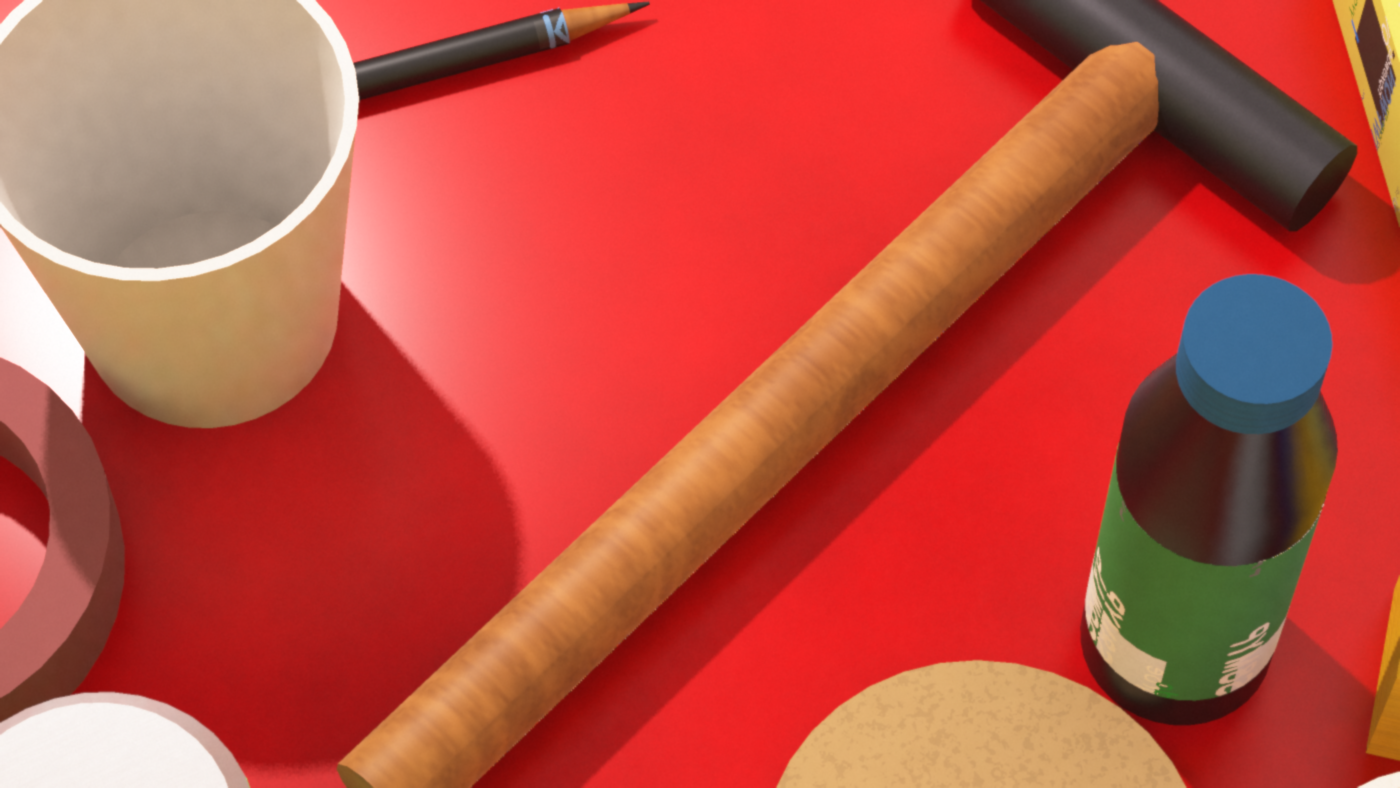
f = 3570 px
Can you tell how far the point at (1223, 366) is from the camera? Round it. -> approx. 71 centimeters
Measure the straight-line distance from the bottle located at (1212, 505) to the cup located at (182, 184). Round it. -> approx. 29 centimeters
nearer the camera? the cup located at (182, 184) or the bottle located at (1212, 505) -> the bottle
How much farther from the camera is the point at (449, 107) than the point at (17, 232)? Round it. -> approx. 13 centimeters
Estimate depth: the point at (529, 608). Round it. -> approx. 82 centimeters
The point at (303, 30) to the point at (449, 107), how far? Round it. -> approx. 10 centimeters
